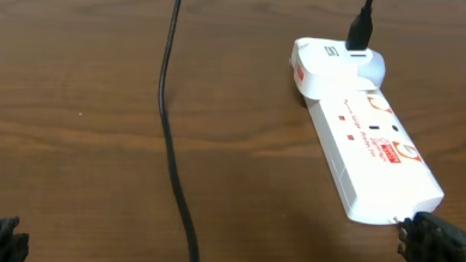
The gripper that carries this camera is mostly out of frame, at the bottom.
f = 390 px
the white adapter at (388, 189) lateral position vs fingertips	Right 12.0 centimeters.
end effector advance needed to reach the white adapter	13.7 centimeters.
